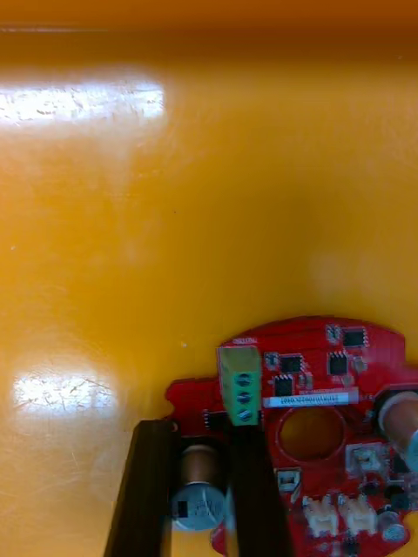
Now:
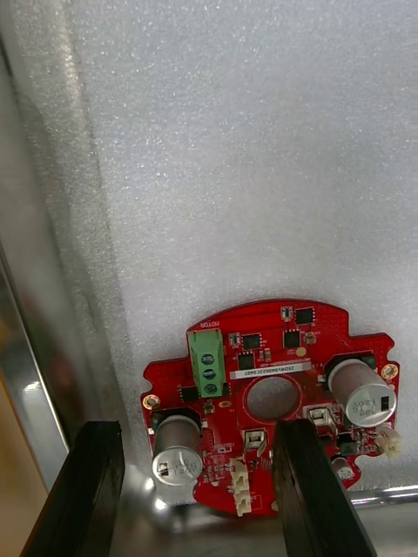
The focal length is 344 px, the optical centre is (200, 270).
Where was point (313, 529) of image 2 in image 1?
out of view
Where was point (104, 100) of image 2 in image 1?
out of view
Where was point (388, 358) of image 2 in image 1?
out of view
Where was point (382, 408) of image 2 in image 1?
out of view
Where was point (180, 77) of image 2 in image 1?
out of view
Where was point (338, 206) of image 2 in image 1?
out of view
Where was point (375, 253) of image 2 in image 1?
out of view
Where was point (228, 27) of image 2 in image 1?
out of view
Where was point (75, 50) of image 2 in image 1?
out of view
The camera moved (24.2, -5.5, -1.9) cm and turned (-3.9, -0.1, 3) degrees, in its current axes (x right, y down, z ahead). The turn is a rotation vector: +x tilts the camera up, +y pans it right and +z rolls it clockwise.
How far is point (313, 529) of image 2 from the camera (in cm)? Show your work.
In image 1: out of view, so can't triangulate
Depth ≈ 6.8 cm
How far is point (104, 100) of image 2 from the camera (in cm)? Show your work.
In image 1: out of view, so can't triangulate
Depth ≈ 8.6 cm
